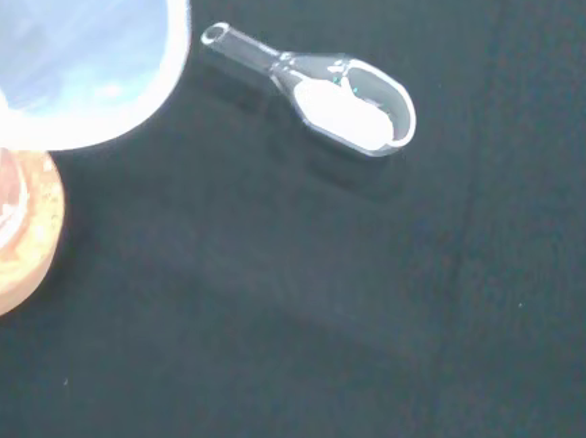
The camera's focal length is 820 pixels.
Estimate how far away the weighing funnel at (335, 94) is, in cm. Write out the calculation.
Real span ~ 10.9 cm
Edge pixels: (205, 30), (412, 133)
Span in the image = sqrt((412 - 205)**2 + (133 - 30)**2) = 231 px
Distance from the camera = focal length * real span / span in the image = 820 * 10.9 / 231 = 38.7 cm
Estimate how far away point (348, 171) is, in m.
0.388
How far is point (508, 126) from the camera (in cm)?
42.7
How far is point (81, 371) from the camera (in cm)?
31.9
